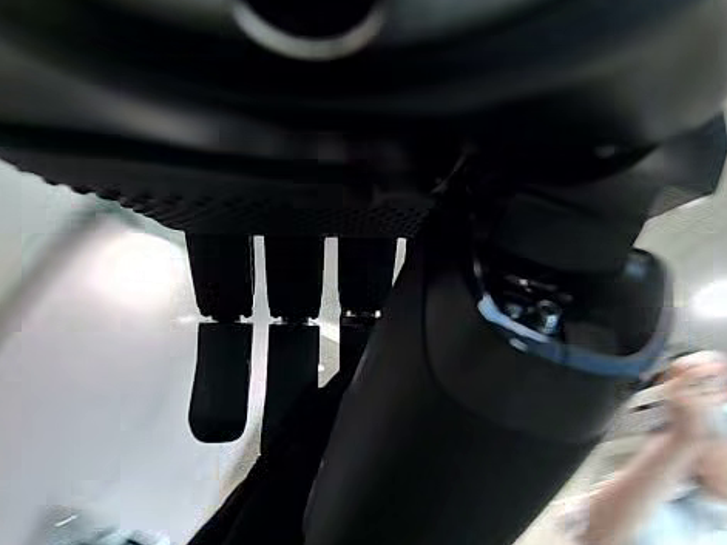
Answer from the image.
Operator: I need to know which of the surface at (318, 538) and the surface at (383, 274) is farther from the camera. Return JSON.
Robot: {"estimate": "surface at (383, 274)"}
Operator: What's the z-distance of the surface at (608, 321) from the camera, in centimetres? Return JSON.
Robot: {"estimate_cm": 6.2}
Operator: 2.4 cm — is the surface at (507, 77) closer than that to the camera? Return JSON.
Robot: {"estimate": false}
